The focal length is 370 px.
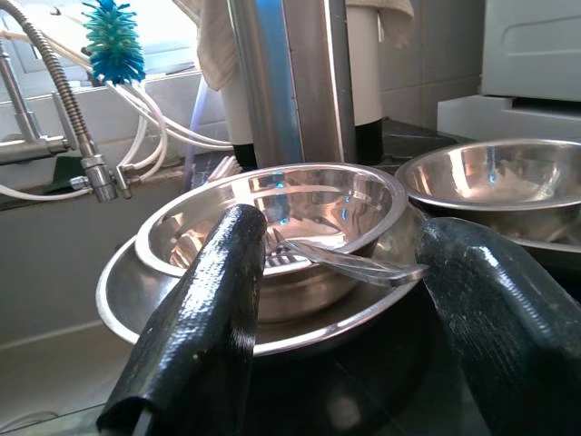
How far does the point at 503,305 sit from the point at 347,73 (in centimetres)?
32.4

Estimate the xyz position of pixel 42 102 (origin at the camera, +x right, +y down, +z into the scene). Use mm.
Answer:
(-337, -146, 494)

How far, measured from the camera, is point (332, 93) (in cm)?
34.8

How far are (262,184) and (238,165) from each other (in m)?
0.206

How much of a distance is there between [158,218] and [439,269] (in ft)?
0.555

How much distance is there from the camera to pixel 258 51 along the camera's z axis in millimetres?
335

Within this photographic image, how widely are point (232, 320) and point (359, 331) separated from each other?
98 millimetres

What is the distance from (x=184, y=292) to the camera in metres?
0.063

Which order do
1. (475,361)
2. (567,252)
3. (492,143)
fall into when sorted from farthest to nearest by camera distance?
(492,143) → (567,252) → (475,361)

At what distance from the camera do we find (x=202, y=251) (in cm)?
7.5

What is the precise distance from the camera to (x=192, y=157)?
0.522m

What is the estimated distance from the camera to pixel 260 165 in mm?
386

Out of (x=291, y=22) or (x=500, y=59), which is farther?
(x=500, y=59)

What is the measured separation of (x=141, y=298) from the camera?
0.185 m

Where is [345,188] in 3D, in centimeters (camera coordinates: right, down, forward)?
(3.3, -1.4, 22.6)

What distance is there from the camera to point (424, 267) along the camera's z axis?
0.089m

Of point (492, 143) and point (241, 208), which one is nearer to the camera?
point (241, 208)

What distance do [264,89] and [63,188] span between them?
34.1 cm

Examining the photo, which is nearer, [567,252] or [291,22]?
[567,252]

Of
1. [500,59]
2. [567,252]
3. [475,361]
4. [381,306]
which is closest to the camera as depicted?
[475,361]

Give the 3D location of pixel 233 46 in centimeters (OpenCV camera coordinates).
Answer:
(-6.6, -18.8, 41.9)

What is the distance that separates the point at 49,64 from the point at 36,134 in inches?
6.20

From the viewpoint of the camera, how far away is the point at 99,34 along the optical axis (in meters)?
0.382
